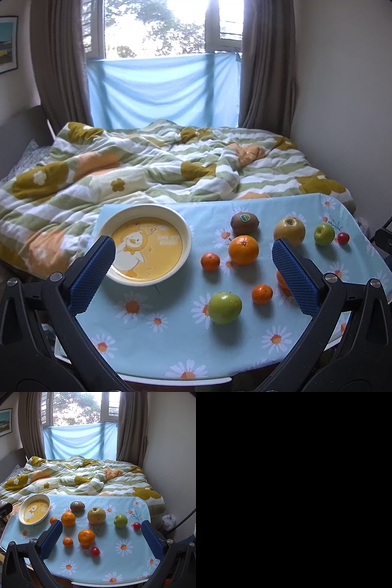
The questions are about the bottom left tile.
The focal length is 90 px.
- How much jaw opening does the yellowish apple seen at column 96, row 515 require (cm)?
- 7.1 cm.
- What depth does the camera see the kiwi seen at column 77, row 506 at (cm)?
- 38.7 cm.
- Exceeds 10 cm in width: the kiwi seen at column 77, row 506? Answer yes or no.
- No.
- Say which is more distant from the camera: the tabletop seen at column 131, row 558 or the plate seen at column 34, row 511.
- The plate.
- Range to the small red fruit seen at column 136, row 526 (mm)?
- 334 mm.
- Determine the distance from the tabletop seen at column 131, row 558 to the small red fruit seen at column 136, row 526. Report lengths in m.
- 0.129 m.
